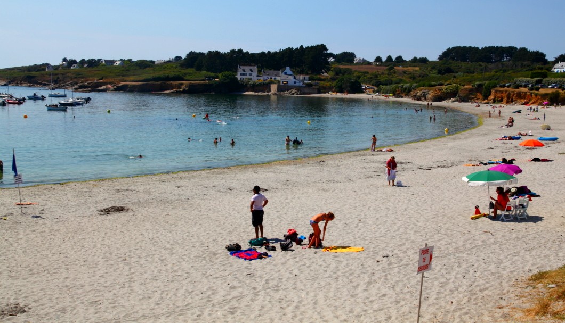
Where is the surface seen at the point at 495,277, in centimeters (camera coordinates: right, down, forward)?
(477, 260, 1082)

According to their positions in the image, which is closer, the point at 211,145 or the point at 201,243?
the point at 201,243

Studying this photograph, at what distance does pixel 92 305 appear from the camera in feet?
32.6

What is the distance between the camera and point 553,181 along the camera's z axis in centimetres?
2064

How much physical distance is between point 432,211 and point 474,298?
22.6ft

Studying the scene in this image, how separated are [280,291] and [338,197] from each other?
9.41 meters

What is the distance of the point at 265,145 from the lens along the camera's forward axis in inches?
1678

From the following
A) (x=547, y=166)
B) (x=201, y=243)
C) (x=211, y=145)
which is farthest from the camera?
(x=211, y=145)

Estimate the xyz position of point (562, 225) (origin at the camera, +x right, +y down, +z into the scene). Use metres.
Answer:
(8.24, 1.88, 14.25)

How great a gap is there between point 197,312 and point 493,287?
245 inches

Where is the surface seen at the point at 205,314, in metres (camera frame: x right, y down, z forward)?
(-1.51, 3.00, 9.48)

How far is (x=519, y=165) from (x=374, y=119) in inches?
1777

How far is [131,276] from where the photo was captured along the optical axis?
11.4m

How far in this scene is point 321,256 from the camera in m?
12.5

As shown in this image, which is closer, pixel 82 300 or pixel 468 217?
pixel 82 300

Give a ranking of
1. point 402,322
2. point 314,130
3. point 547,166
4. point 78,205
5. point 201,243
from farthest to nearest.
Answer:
point 314,130 > point 547,166 > point 78,205 > point 201,243 > point 402,322

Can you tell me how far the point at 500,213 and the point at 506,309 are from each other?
709 centimetres

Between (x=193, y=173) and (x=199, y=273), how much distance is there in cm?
1596

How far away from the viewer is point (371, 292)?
10336mm

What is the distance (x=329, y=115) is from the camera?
257ft

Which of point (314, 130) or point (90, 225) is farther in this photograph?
point (314, 130)

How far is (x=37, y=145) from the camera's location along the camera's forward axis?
41.1 metres

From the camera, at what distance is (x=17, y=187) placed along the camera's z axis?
2366 cm
